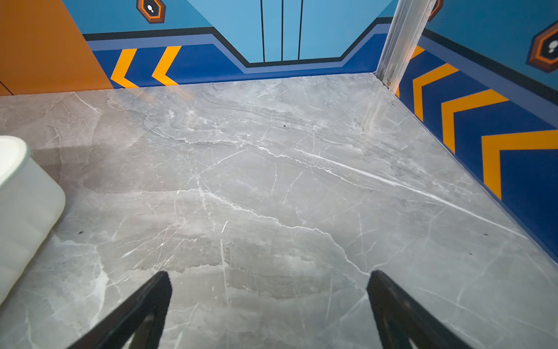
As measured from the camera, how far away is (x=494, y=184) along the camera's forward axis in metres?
0.251

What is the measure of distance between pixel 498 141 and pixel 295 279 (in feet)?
0.999

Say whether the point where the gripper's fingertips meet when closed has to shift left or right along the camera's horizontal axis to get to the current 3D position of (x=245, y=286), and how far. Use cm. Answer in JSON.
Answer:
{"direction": "left", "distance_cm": 2.2}

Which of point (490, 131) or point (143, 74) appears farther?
point (143, 74)

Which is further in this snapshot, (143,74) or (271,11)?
(143,74)

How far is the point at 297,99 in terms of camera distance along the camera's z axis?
335 millimetres

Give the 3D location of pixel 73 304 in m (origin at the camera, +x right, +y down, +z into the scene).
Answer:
(-0.155, 0.097, 0.151)

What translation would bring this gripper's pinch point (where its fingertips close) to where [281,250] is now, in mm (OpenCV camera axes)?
(7, 17, 80)

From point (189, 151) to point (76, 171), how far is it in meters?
0.133

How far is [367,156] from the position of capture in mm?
244

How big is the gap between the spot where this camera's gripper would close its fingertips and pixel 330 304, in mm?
83

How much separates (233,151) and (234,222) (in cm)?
9.7

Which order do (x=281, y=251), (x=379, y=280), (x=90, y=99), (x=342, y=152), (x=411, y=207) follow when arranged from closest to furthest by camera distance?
(x=379, y=280) → (x=281, y=251) → (x=411, y=207) → (x=342, y=152) → (x=90, y=99)

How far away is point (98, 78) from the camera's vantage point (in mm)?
402

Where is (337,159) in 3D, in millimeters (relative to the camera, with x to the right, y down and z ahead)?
(78, -12, 242)

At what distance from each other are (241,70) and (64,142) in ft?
1.030

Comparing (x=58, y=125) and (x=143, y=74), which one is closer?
(x=58, y=125)

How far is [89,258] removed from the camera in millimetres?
172

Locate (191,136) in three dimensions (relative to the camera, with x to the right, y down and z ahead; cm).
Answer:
(-11.6, -4.4, 27.6)

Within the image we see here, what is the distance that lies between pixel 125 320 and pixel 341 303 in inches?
5.49

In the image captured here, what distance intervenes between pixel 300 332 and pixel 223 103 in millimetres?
305

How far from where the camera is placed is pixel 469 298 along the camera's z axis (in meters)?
0.149

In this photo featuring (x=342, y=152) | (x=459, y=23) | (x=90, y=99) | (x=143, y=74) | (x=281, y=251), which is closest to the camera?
(x=281, y=251)

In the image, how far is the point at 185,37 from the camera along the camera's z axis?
371mm

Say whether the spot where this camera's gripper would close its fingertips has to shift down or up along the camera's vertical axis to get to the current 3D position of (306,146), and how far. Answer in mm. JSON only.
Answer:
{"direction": "up", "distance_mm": 79}

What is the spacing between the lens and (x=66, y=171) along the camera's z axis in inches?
9.36

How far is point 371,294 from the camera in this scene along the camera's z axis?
0.092 metres
